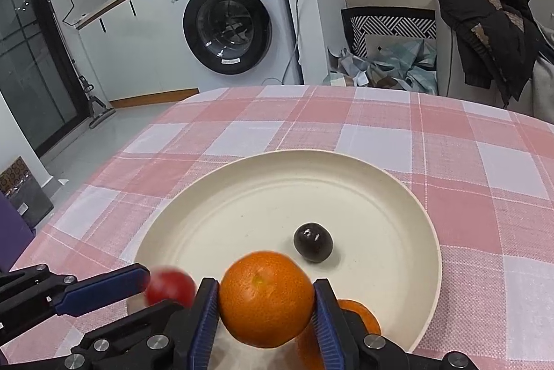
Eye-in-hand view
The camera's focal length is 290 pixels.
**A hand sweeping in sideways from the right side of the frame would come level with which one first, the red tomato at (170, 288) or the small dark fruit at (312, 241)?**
the small dark fruit

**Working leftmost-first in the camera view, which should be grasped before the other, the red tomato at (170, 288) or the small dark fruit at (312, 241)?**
the red tomato

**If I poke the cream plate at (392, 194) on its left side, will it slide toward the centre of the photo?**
no

